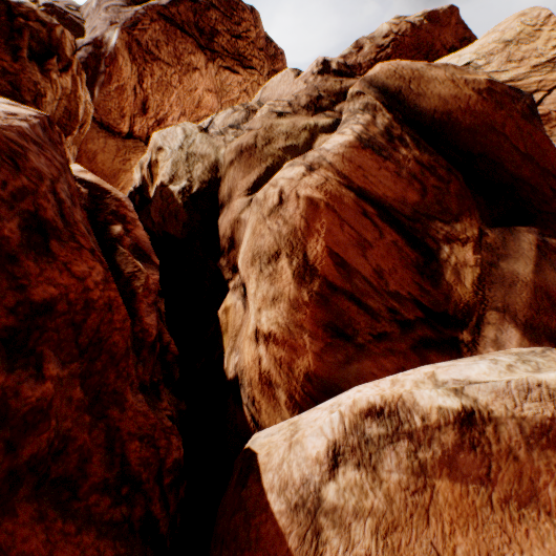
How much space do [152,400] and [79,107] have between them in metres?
11.4

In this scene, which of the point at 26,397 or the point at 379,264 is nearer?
the point at 26,397

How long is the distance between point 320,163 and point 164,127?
25.0 meters

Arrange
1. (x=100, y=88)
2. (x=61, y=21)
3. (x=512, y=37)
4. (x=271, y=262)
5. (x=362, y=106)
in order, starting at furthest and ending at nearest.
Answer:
(x=512, y=37), (x=61, y=21), (x=100, y=88), (x=362, y=106), (x=271, y=262)

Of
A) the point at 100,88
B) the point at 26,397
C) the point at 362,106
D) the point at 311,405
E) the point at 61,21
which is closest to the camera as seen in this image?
the point at 26,397

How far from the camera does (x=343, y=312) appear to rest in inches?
223

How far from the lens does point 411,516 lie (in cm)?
288

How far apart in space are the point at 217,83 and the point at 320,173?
27.8 m

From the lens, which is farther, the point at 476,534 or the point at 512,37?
the point at 512,37

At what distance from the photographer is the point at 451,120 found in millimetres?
7773

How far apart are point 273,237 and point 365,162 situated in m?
2.83

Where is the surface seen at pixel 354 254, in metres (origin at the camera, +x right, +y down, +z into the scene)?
(1.35, -0.41, 5.94)

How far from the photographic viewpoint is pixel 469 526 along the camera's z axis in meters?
2.81

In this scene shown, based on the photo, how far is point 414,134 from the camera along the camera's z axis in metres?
7.82

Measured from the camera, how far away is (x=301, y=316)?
18.1 ft

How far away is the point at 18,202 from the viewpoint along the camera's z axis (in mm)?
2937

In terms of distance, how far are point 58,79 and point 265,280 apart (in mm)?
9849

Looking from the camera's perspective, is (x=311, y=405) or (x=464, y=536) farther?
(x=311, y=405)

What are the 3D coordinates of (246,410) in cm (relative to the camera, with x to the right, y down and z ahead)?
(-56, 235, 584)

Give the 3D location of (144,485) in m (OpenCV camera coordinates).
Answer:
(-1.64, 2.54, 4.06)

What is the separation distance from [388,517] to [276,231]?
444 cm

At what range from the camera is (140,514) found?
3814mm

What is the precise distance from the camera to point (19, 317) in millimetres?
2799
